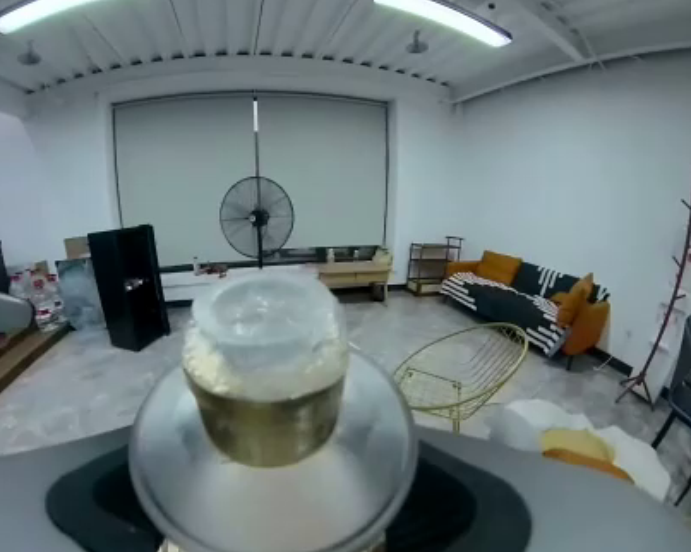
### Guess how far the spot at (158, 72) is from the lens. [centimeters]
around 197.7 centimeters

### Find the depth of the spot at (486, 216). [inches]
around 133.0 inches

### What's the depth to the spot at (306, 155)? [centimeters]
around 309.8 centimeters

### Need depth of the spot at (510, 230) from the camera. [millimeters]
around 3076 millimeters

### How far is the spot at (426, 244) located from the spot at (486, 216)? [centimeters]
around 88.2 centimeters

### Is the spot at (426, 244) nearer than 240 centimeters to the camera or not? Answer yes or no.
no

